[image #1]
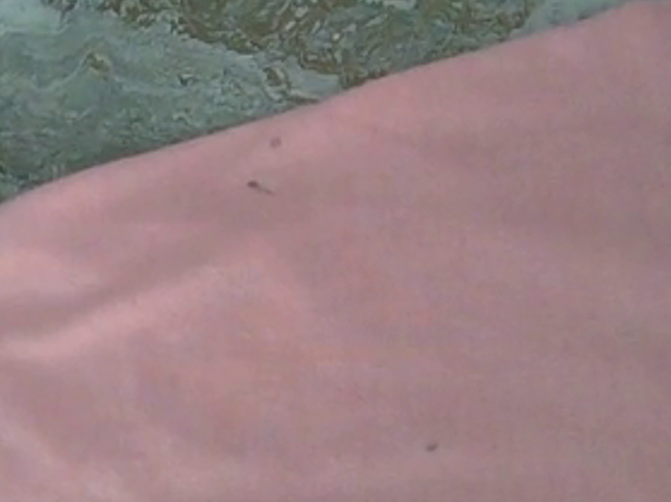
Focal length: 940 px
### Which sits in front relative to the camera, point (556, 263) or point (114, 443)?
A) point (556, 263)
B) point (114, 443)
A)

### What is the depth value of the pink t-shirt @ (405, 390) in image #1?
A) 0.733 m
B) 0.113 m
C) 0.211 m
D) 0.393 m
C)

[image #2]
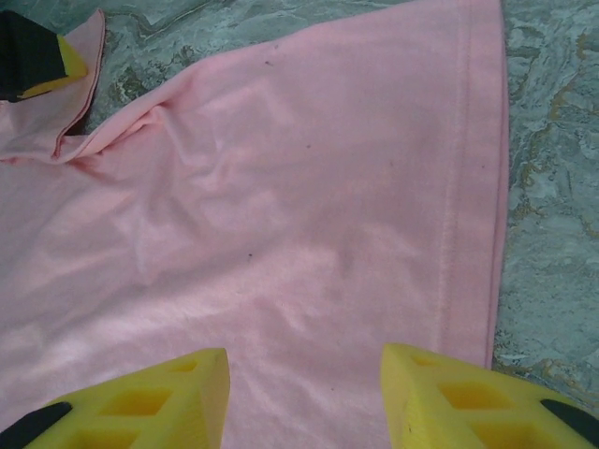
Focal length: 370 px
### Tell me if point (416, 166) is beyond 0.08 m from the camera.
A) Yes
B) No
A)

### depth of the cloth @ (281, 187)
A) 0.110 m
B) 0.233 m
B)

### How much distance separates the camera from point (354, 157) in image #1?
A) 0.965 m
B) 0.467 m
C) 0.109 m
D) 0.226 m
D)

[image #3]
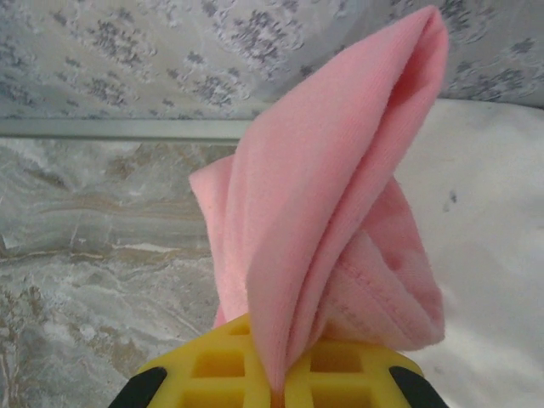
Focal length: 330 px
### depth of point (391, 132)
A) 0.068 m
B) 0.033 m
A)

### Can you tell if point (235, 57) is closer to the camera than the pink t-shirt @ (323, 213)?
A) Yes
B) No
B)

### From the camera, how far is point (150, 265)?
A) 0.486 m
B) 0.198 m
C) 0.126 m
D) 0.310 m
D)

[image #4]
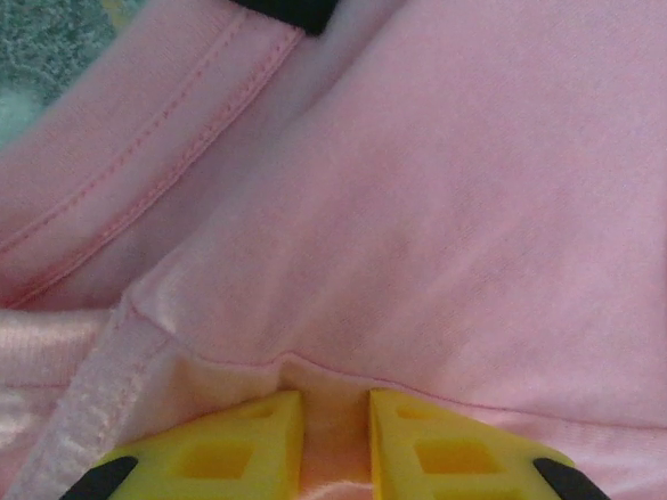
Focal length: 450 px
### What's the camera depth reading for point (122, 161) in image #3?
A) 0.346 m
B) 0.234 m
A)

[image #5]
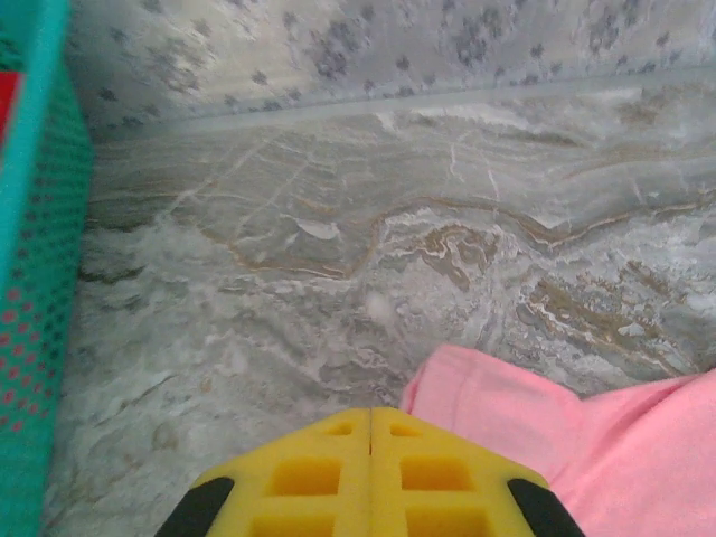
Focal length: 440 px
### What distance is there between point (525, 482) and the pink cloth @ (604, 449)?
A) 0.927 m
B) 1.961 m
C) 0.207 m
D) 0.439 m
C)

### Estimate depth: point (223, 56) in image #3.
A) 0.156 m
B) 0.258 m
B)

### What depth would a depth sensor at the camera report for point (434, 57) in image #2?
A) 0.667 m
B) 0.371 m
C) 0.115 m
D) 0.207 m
D)

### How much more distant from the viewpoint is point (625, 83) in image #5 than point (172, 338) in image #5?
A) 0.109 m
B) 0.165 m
A)

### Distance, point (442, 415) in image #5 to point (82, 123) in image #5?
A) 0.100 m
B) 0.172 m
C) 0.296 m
C)

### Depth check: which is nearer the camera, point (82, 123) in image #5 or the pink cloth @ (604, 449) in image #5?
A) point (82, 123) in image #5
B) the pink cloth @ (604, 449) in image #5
B)

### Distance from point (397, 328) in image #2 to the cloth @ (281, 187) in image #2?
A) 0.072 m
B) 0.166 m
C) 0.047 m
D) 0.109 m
D)

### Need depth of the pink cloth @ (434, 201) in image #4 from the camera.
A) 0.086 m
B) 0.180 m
A)

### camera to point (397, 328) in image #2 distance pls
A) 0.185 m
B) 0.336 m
A)

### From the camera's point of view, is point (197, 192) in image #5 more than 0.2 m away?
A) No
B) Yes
B)

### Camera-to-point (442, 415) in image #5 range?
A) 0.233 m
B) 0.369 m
A)

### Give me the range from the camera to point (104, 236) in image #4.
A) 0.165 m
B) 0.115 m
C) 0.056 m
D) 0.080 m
D)

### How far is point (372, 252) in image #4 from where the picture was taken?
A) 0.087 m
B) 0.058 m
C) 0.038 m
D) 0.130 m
A)

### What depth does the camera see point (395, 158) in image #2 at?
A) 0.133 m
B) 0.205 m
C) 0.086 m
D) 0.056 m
B)

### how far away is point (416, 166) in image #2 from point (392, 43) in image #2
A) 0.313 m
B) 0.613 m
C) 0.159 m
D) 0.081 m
D)

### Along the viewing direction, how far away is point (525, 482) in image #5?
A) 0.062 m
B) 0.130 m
A)

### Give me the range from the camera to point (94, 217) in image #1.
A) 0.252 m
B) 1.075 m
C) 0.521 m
A)

